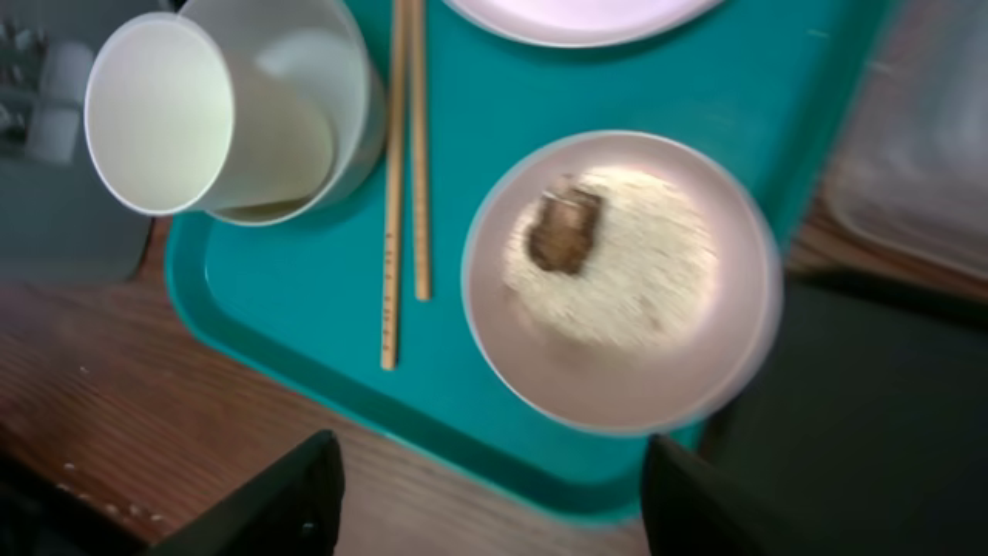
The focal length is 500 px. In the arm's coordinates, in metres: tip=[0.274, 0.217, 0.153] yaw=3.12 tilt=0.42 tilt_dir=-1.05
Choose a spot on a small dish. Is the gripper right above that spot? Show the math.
Small dish: at (650, 388)
Going straight down, the gripper lands at: (559, 331)
Offset right in the image ≈ 0.041 m
Offset up in the image ≈ -0.022 m
Image right, in the arm's axes = (cos(yaw), sin(yaw)) = (cos(3.12), sin(3.12)) = (-1.000, 0.022)
Image up, in the arm's axes = (-sin(yaw), cos(yaw)) = (-0.022, -1.000)
Move = offset right * image right + offset up * image up = 0.041 * (-1.000, 0.022) + (-0.022) * (-0.022, -1.000) = (-0.041, 0.023) m
Target = tip + move = (0.274, 0.217) + (-0.041, 0.023) = (0.233, 0.240) m
Distance to move = sqrt((-0.041)^2 + 0.023^2) = 0.047 m
Lined up (within 0.02 m)? 0.047 >= 0.02, so no
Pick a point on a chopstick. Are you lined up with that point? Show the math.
Chopstick: at (395, 110)
Going straight down, the gripper lands at: (559, 331)
Offset right in the image ≈ -0.087 m
Offset up in the image ≈ 0.109 m
Image right, in the arm's axes = (cos(yaw), sin(yaw)) = (cos(3.12), sin(3.12)) = (-1.000, 0.022)
Image up, in the arm's axes = (-sin(yaw), cos(yaw)) = (-0.022, -1.000)
Move = offset right * image right + offset up * image up = -0.087 * (-1.000, 0.022) + 0.109 * (-0.022, -1.000) = (0.085, -0.111) m
Target = tip + move = (0.274, 0.217) + (0.085, -0.111) = (0.359, 0.106) m
Distance to move = sqrt(0.085^2 + (-0.111)^2) = 0.140 m
Lined up (within 0.02 m)? 0.140 >= 0.02, so no
